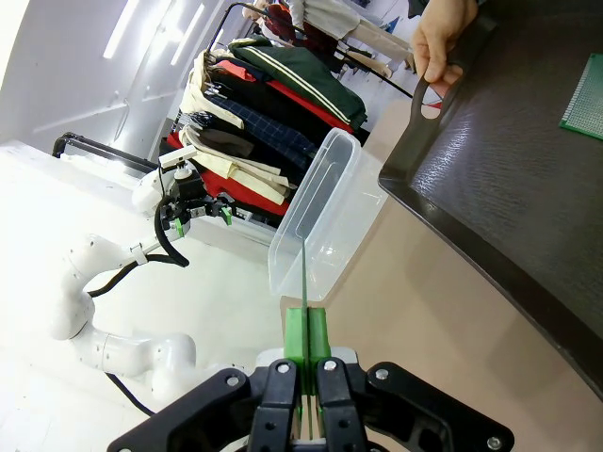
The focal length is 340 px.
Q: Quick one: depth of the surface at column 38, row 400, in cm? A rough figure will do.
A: approx. 197 cm
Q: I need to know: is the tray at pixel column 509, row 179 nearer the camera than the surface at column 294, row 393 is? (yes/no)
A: no
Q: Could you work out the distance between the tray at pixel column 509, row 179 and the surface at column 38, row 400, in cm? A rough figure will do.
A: approx. 329 cm
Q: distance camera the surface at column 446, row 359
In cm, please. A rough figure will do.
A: approx. 32 cm
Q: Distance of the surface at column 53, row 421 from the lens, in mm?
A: approx. 1933 mm
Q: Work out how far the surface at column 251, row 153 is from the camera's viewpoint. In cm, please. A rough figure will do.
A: approx. 173 cm
